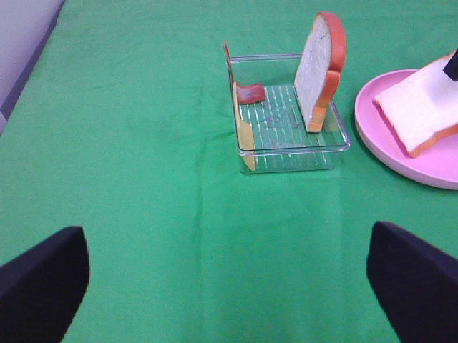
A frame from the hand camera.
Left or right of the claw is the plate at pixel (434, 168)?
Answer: Right.
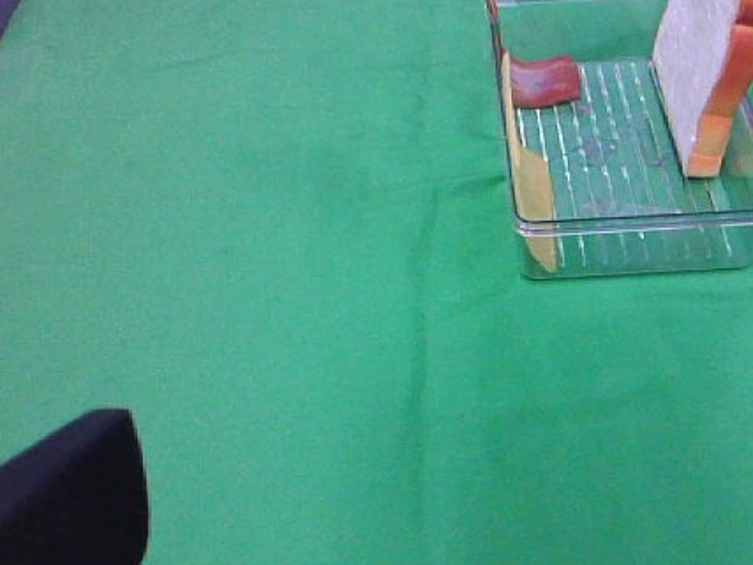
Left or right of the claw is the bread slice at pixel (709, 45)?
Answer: Right.
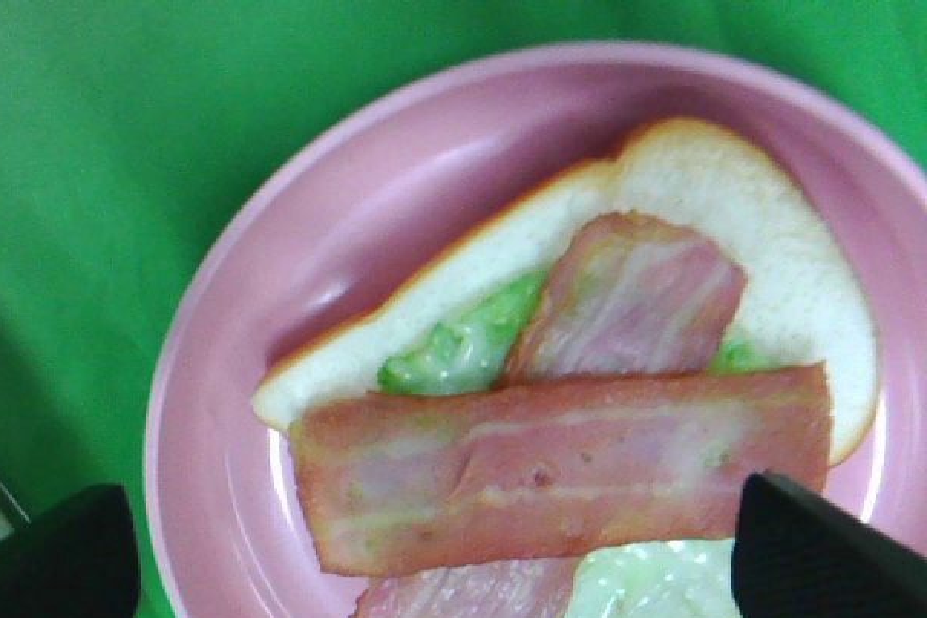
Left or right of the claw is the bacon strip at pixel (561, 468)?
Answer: Right.
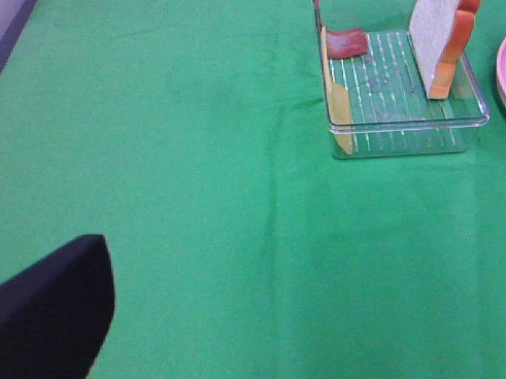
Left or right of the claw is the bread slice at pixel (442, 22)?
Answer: Right.
